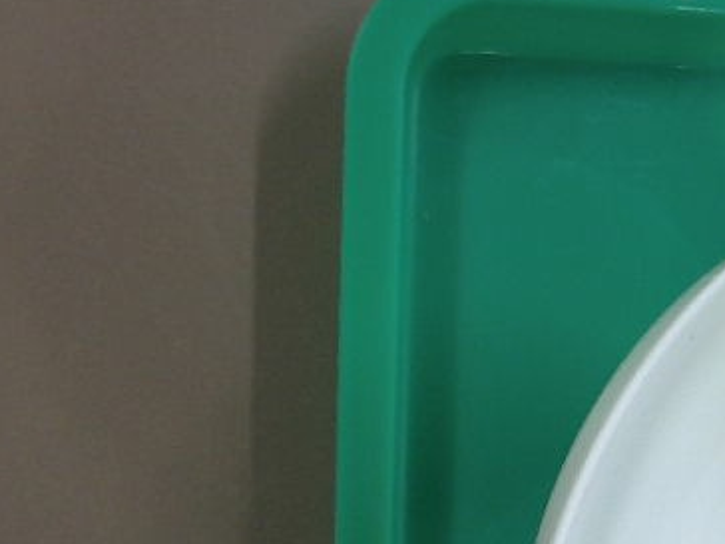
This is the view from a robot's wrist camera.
Say the depth of the spot at (305, 200).
[A] 0.26 m [B] 0.38 m
A
Camera-to-spot at (325, 349) range?
[A] 0.26 m [B] 0.42 m
A
the depth at the spot at (576, 323)?
[A] 0.27 m [B] 0.58 m
A
Estimate how far from the lens the spot at (351, 283) is.
[A] 0.23 m [B] 0.12 m
A
I want to know how far the spot at (534, 387) is from the spot at (305, 200).
[A] 0.02 m [B] 0.01 m [C] 0.09 m [D] 0.04 m
C
Compare the spot at (588, 535) with the spot at (534, 387): which one is closer to the camera?
[A] the spot at (534, 387) [B] the spot at (588, 535)
B
Given 0.16 m, is the spot at (492, 118) nearer the camera than that?
[A] Yes [B] No
B
